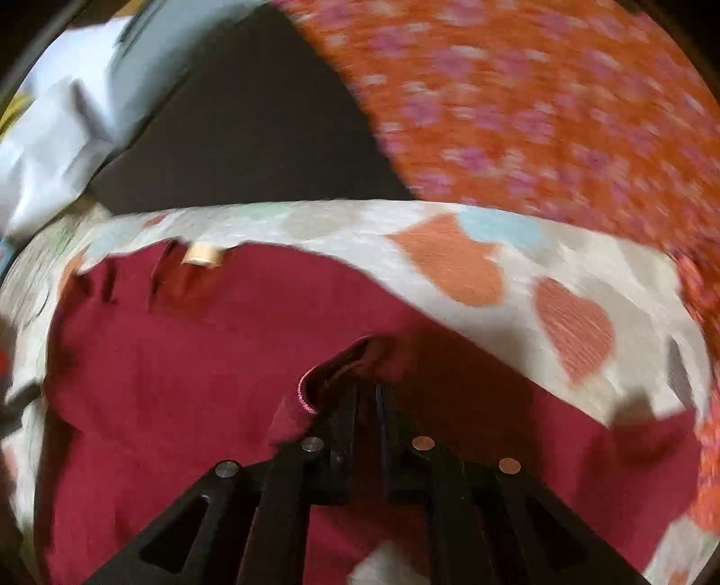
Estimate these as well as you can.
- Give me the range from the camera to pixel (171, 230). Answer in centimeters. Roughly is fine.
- 27 centimeters
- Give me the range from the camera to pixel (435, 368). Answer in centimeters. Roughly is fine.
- 16 centimeters
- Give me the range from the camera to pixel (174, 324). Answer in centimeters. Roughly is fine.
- 19 centimeters
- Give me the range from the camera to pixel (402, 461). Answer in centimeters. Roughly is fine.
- 7 centimeters
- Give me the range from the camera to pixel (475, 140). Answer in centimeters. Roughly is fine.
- 21 centimeters
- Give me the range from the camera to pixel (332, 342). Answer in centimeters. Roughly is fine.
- 17 centimeters
